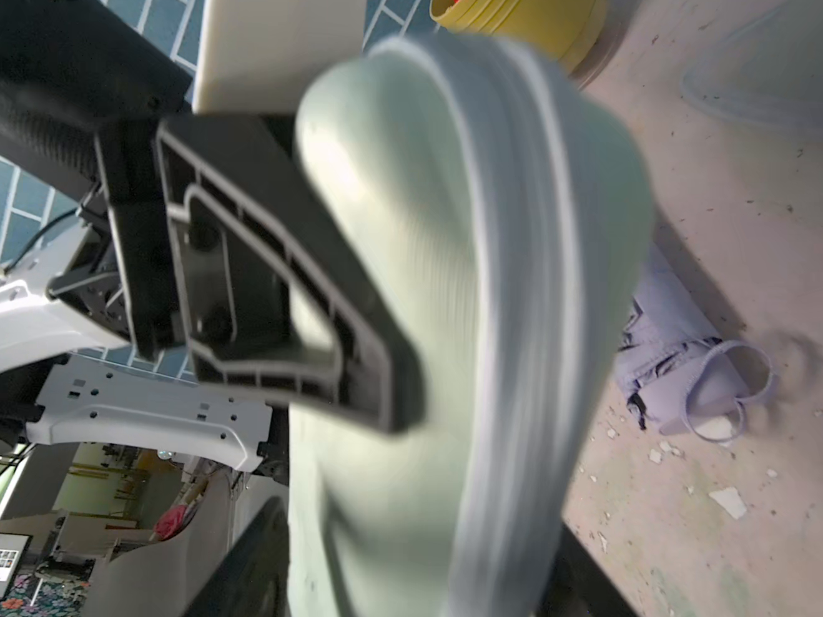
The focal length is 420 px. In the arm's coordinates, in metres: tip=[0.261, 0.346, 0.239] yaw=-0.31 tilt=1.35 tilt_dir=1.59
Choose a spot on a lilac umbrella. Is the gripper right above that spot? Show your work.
Lilac umbrella: at (689, 361)
Where the gripper would land: (800, 592)
Offset right in the picture ≈ 0.008 m (measured in the arm's xy plane; from this camera angle, the point appears left of the landing spot)
Offset up in the picture ≈ 0.098 m
Picture right, in the arm's axes = (cos(yaw), sin(yaw)) = (cos(-0.31), sin(-0.31)) = (0.952, -0.305)
Picture up, in the arm's axes = (-sin(yaw), cos(yaw)) = (0.305, 0.952)
Move = offset right × picture right + offset up × picture up = 0.008 × (0.952, -0.305) + 0.098 × (0.305, 0.952) = (0.038, 0.091) m
New position = tip + move = (0.261, 0.346) + (0.038, 0.091) = (0.299, 0.437) m
Distance to move = √(0.038² + 0.091²) = 0.099 m
Lined up (within 0.02 m)? 0.099 ≥ 0.02, so no
